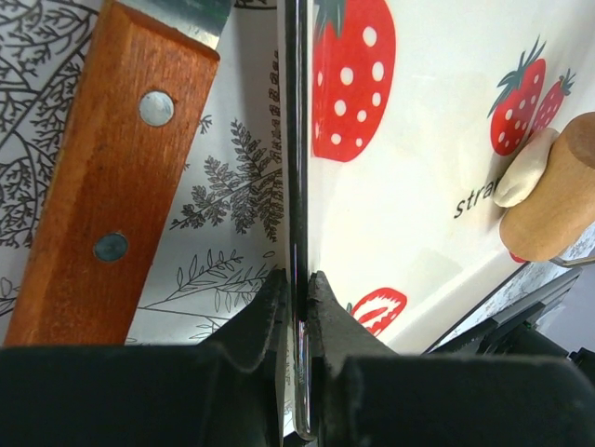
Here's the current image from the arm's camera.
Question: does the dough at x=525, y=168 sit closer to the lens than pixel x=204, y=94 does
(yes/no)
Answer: no

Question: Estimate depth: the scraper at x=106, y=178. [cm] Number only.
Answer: 8

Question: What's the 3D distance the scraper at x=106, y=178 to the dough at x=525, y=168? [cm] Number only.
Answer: 21

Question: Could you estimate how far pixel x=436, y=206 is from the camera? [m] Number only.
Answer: 0.20

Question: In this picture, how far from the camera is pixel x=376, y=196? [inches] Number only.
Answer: 6

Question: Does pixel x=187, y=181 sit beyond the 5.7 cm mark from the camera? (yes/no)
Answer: yes

